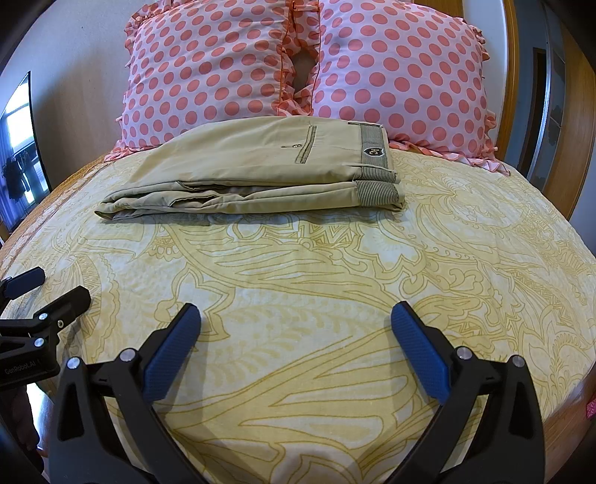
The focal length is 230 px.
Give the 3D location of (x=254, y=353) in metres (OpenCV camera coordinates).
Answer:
(-0.021, 0.052, 0.100)

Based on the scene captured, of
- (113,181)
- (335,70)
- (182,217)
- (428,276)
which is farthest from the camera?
(335,70)

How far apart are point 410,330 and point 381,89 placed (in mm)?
394

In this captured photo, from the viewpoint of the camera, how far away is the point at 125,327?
4.03 inches

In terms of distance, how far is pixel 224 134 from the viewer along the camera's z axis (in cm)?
29.1

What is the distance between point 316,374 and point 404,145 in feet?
1.32

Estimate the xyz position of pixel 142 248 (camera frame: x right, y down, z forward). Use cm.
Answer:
(-12.5, 0.3, 15.5)

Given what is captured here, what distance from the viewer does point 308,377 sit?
0.09m

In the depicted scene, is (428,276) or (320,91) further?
(320,91)

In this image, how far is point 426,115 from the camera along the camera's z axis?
315 mm

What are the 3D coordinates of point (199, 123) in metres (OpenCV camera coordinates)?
(-0.195, -0.241, 0.381)

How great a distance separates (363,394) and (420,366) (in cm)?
2.8

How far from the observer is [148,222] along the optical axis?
0.603 feet

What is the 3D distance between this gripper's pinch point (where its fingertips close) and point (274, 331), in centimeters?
2.5

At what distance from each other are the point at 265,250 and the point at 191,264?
0.172 feet

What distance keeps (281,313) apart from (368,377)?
0.06 m

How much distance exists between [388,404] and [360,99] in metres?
0.42

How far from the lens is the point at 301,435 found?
0.07m

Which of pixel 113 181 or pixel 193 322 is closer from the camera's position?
pixel 193 322

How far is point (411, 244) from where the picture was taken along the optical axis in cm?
15.4

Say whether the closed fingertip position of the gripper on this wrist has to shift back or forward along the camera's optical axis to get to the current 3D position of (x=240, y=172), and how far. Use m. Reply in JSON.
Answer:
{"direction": "forward", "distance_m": 0.054}

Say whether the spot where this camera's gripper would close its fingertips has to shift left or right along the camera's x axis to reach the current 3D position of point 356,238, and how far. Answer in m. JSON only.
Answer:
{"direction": "right", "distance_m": 0.041}

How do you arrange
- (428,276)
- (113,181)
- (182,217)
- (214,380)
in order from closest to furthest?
(214,380), (428,276), (182,217), (113,181)

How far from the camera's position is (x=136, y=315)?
4.34 inches

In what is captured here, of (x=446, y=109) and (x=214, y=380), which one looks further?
(x=446, y=109)

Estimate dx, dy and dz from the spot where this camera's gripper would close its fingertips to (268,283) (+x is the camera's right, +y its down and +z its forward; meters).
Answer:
(-0.018, -0.014, 0.004)

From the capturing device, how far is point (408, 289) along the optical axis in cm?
12.5
